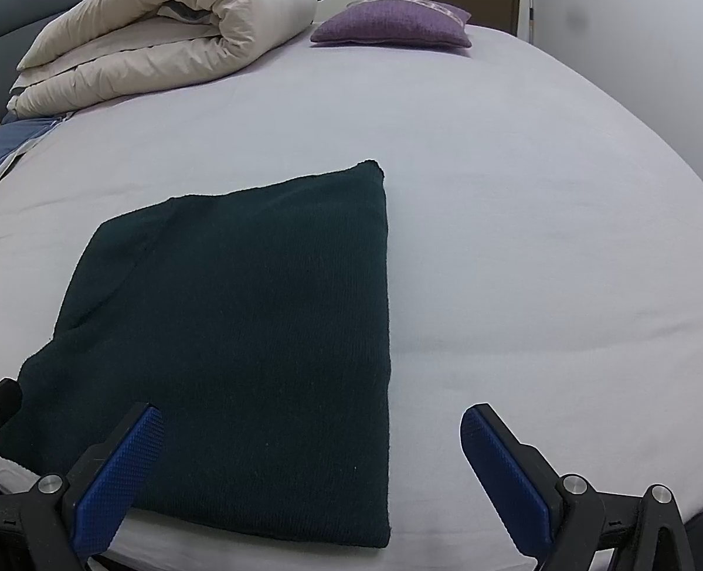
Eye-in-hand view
Q: Quick one: point 32,202 nearer the lens than point 567,249? Return a boolean.
A: False
Q: Which is closer to the camera if you compare point 508,405 and point 349,553?
A: point 349,553
Q: Give the pixel coordinates of a mattress. Don't guess: give "missing" if it isn't shown.
A: 556,220
